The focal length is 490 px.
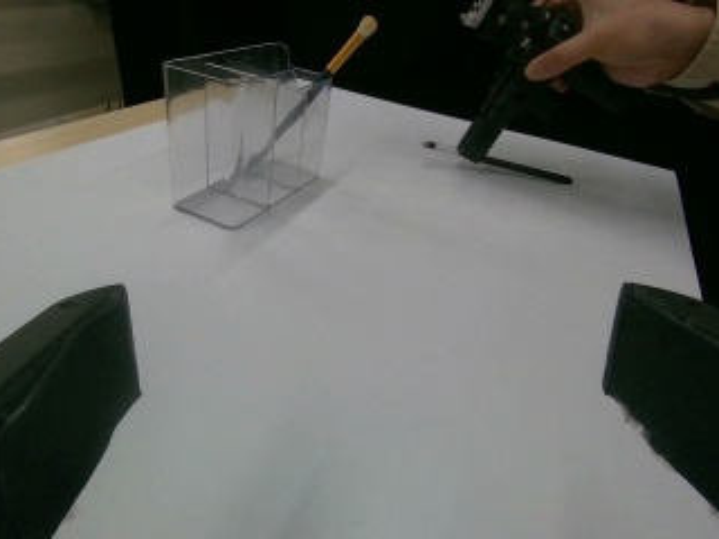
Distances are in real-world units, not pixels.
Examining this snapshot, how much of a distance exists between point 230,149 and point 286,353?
0.471ft

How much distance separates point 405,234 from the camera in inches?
14.49

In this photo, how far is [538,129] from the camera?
32.64 inches

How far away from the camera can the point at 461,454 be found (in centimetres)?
21.4

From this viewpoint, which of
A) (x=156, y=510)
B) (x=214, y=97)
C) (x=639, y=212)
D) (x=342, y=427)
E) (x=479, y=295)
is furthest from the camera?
(x=639, y=212)

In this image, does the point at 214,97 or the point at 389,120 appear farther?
the point at 389,120

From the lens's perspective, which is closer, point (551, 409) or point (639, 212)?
point (551, 409)

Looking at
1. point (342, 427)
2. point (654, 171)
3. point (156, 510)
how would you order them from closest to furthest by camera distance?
point (156, 510) → point (342, 427) → point (654, 171)

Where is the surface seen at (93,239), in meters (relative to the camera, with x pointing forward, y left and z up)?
(0.301, 0.172, 0.020)

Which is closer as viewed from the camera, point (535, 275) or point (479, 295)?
point (479, 295)

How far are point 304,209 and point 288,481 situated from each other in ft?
0.76

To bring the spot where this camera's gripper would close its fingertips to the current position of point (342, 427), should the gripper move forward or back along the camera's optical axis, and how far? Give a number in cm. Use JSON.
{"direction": "forward", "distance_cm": 10.0}

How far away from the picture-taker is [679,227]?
0.46 m

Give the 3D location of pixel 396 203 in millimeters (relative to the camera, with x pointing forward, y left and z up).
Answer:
(412, -30, 55)

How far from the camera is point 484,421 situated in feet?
0.76

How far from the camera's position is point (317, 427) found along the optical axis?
0.694 feet

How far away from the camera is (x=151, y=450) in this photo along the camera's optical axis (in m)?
0.19

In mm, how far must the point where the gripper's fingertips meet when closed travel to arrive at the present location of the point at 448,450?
129

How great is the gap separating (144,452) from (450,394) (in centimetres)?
14.1

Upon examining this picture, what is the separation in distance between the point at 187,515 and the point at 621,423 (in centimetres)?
20.3

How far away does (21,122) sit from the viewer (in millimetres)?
1408

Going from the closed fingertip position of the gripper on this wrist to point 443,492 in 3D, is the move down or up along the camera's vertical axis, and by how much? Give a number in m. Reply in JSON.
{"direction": "down", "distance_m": 0.081}

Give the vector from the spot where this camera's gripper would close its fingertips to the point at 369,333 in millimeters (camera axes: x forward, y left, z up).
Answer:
(155, -4, -27)

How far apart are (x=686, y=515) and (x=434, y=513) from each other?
10.7cm

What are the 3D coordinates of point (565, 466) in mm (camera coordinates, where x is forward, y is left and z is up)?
(218, -89, -86)

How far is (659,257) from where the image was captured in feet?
1.32

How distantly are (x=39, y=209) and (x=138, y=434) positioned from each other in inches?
8.30
